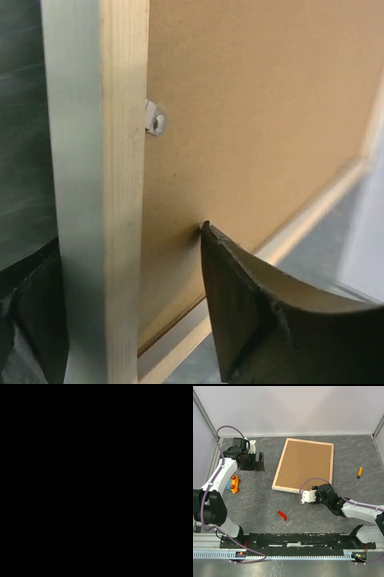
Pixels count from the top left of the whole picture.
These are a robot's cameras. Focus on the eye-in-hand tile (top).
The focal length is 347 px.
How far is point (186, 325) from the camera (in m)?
0.168
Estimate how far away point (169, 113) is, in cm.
12.5
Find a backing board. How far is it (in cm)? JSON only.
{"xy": [256, 120], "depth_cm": 17.8}
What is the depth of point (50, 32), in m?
0.085
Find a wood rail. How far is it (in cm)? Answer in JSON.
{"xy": [97, 120], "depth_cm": 8.6}
